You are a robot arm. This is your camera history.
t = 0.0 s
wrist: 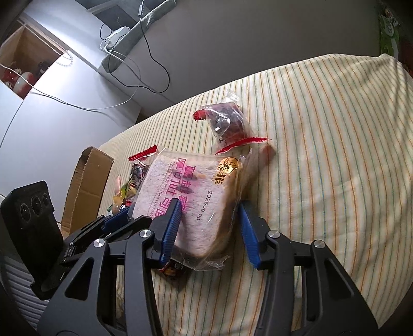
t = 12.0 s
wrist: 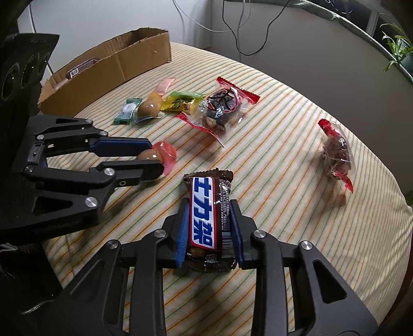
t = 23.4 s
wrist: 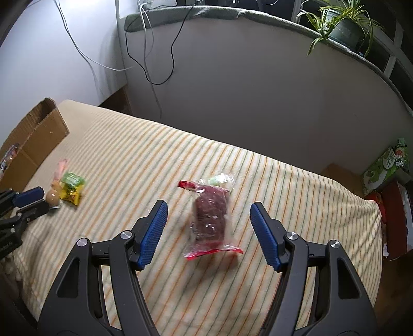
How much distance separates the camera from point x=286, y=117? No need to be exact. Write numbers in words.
Forty-eight centimetres.

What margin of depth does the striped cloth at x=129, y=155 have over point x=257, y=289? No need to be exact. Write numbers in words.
Nine centimetres.

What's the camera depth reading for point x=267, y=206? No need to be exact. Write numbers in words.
Sixteen centimetres.

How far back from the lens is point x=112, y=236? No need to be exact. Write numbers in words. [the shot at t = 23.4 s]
Fourteen centimetres.

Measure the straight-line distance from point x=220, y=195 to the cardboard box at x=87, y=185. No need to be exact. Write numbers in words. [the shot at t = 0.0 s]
Thirty-two centimetres.

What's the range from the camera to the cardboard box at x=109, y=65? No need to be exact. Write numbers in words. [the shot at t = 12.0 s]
Seventeen centimetres.

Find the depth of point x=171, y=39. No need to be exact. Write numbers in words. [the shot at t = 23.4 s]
Thirty-nine centimetres.

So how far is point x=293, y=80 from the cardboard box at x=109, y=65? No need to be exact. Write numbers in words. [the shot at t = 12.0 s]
Fifty-eight centimetres.

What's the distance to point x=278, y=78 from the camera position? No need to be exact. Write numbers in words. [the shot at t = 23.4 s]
Thirty-nine centimetres.

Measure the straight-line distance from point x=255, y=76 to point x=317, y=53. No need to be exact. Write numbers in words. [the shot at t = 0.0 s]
Forty-six centimetres.

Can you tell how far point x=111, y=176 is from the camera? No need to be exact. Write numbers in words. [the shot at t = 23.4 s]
Eighteen centimetres.

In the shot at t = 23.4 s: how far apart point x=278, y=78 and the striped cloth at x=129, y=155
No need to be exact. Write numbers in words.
Forty-five centimetres.

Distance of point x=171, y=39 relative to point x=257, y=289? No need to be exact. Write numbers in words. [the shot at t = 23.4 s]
Sixty-two centimetres.

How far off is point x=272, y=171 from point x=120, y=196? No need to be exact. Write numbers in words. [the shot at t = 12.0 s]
Fourteen centimetres.

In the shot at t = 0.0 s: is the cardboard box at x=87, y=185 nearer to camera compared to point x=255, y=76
No.

